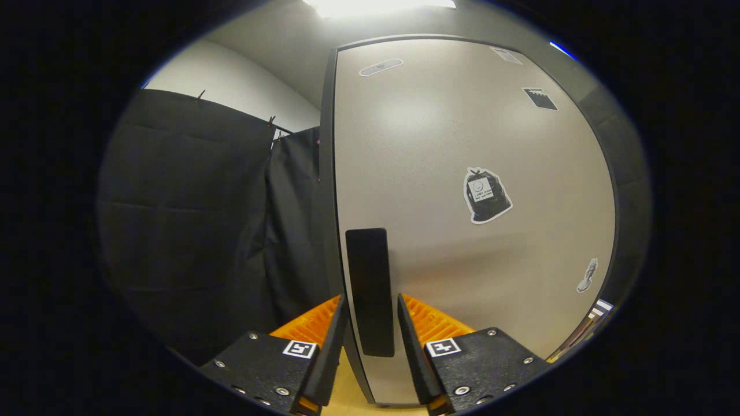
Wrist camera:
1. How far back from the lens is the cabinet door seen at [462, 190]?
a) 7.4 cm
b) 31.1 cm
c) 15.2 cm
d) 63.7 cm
c
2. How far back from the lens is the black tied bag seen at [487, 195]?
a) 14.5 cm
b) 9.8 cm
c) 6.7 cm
a
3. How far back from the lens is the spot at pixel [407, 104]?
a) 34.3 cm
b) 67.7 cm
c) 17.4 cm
c
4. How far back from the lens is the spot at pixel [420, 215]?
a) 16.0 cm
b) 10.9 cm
a
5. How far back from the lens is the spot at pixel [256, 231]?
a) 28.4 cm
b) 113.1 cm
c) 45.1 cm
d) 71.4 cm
d
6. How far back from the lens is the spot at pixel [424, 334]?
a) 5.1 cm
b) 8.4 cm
b
